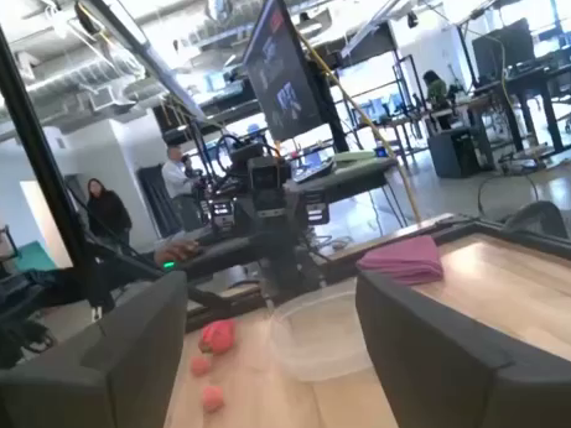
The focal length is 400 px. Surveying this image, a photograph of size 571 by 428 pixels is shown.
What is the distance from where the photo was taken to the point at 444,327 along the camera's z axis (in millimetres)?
75

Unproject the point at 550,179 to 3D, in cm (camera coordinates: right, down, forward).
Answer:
(211.8, -27.4, 347.5)

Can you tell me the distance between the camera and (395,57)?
492.6 cm

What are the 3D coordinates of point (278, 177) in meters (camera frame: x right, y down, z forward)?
(-0.014, -0.057, 0.632)

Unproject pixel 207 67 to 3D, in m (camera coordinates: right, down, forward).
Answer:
(-0.972, -1.815, 4.882)

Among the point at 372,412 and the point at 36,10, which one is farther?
the point at 36,10

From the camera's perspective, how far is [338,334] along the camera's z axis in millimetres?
584

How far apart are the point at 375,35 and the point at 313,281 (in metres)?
4.943

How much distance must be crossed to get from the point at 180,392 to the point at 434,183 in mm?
4427

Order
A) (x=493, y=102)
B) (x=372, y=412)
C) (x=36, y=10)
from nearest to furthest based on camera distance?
(x=372, y=412) < (x=36, y=10) < (x=493, y=102)

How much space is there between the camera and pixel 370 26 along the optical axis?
5.008 metres

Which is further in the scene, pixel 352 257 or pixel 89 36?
pixel 89 36

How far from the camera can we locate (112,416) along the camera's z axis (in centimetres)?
5.6

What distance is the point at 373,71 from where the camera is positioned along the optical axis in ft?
16.333

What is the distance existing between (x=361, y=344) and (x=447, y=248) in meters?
0.335

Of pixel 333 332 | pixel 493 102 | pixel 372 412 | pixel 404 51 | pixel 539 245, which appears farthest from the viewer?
pixel 404 51

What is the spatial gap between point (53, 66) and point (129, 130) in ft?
4.036

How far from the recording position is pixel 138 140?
4950 millimetres

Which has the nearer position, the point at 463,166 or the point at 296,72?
the point at 296,72

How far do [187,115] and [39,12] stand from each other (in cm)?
205.3

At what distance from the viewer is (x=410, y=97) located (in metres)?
4.920

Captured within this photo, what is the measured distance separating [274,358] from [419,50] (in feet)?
16.716

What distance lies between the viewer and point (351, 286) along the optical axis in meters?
0.737
